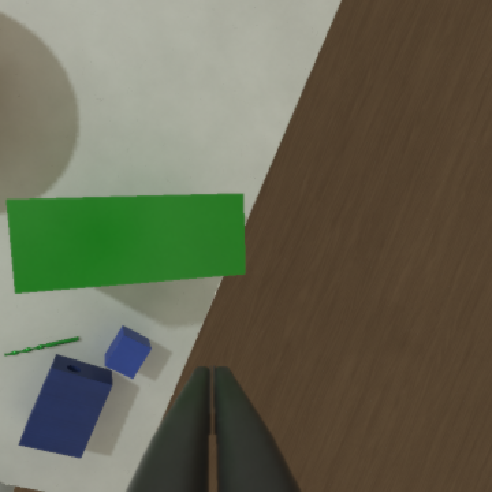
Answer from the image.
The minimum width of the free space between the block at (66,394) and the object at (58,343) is 0.9 cm.
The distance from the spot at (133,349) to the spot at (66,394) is 7.4 cm.
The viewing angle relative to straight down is 21°.
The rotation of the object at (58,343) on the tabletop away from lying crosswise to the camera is 8°.
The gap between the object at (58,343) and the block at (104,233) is 8.0 cm.
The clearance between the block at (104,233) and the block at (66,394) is 9.6 cm.
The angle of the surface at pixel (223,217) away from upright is 90°.
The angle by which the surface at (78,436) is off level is 0°.
